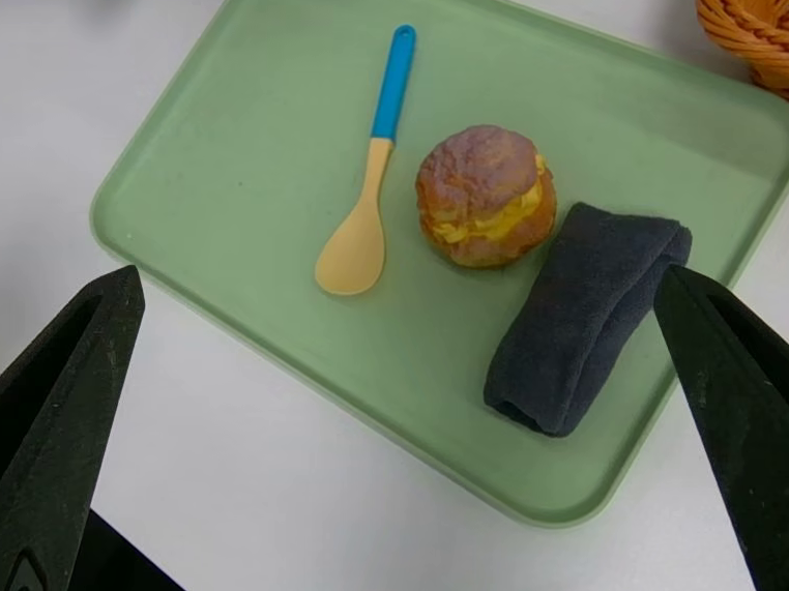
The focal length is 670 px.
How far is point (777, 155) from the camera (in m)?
0.366
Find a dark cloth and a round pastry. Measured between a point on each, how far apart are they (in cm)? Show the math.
Dark cloth: pixel (616, 250), depth ~ 33.2 cm
Round pastry: pixel (483, 178), depth ~ 34.8 cm
Gap across the image ~ 7.4 cm
Depth gap = 34.8 - 33.2 = 1.6 cm
Straight-line distance = sqrt(gap across the image**2 + depth gap**2) = sqrt(7.4**2 + 1.6**2) = 7.6 cm
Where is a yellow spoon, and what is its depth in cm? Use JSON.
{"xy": [349, 266], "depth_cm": 41.4}
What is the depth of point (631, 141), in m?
0.389
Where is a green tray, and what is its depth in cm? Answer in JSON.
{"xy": [667, 142], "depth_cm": 38.4}
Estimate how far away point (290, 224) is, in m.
0.437
